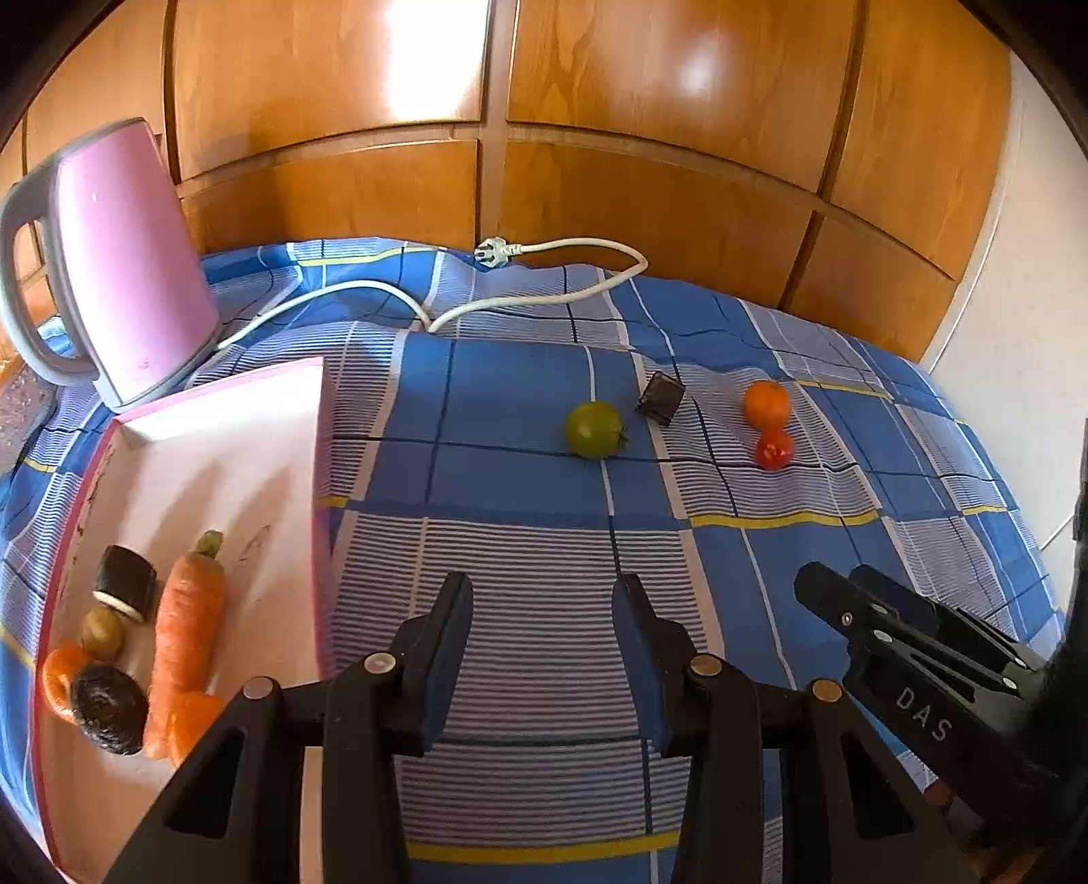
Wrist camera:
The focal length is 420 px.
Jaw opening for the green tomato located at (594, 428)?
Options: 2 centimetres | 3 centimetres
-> 3 centimetres
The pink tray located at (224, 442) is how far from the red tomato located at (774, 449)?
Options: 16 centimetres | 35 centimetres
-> 35 centimetres
